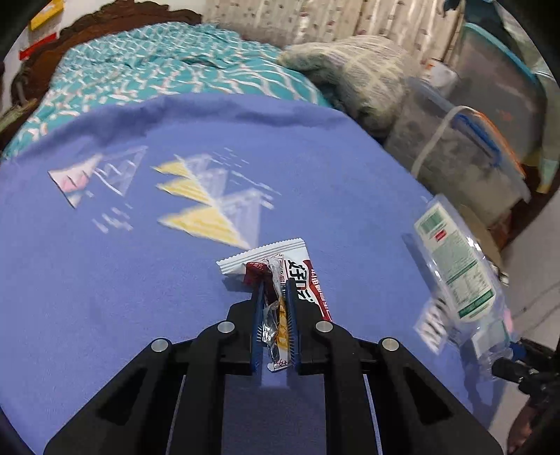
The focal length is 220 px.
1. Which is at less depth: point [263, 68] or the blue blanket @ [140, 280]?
the blue blanket @ [140, 280]
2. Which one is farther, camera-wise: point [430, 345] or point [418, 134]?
point [418, 134]
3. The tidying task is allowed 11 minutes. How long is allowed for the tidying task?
11 minutes
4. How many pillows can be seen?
One
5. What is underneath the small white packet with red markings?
The packet is on a blue cloth printed with triangles.
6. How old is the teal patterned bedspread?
I can't tell the bedspread's age from the photo.
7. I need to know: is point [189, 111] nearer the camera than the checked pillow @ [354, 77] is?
yes
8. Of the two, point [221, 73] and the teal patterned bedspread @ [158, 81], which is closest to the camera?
the teal patterned bedspread @ [158, 81]
